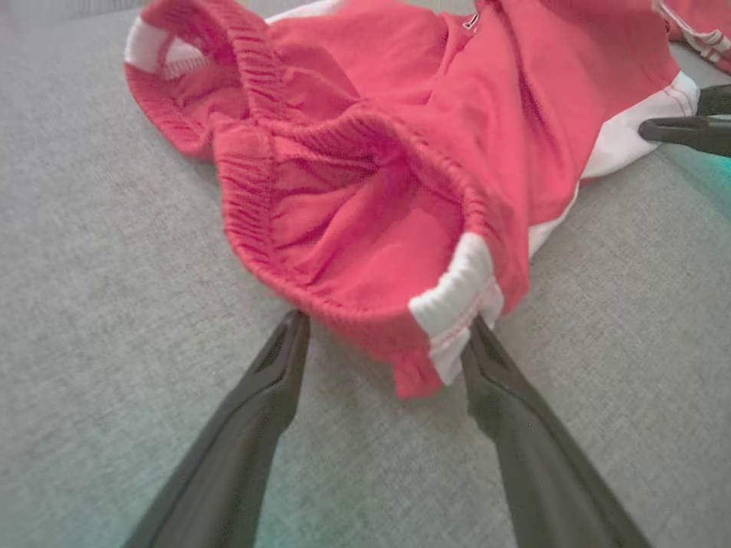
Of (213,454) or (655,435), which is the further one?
(655,435)

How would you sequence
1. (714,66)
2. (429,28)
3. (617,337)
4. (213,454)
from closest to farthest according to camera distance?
1. (213,454)
2. (617,337)
3. (429,28)
4. (714,66)

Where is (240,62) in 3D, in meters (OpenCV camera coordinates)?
(-0.043, -0.072, 0.130)

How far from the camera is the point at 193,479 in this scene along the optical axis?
0.196 feet

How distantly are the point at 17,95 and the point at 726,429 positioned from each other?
33.0cm

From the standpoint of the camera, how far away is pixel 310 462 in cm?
9.8

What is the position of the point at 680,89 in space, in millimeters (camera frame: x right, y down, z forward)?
(182, -108, 207)

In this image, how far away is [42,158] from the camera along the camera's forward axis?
0.488 ft

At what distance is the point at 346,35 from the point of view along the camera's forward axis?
19.0cm

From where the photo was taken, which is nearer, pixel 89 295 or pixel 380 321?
pixel 380 321

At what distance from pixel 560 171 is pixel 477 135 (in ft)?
0.119

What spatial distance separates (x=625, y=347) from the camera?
0.430 feet

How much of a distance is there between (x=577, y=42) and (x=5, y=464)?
0.276m

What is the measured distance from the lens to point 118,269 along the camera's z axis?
12.2 centimetres

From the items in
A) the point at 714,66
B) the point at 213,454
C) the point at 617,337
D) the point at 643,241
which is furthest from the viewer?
the point at 714,66

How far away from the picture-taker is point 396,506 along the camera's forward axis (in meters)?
0.095

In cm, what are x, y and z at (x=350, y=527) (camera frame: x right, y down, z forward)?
(-0.4, 6.5, 9.1)

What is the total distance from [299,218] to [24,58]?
0.201 m

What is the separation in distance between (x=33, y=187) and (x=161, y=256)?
0.206 ft

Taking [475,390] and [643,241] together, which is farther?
[643,241]

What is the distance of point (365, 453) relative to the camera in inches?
3.96

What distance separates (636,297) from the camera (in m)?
0.144

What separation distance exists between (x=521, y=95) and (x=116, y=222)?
0.525 ft
